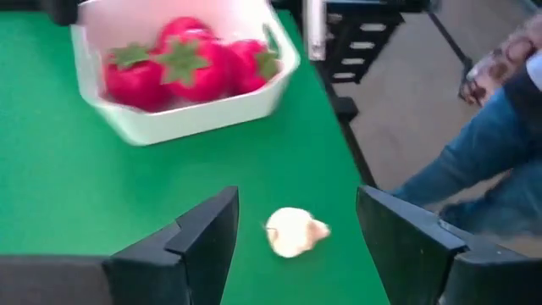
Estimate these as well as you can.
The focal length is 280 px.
| approach-axis distance from the jaw tips to the red tomato at <181, 24> | 23.9 cm |
| the small white garlic-like bulb distance (gripper tips) | 14.3 cm |
| camera-to-red fruit at <255, 66> distance | 28.3 cm |
| the red fruit at <255, 66> sideways distance from gripper | 2.9 cm left |
| left or right from the fingertips to the red tomato at <181, 24> | Left |
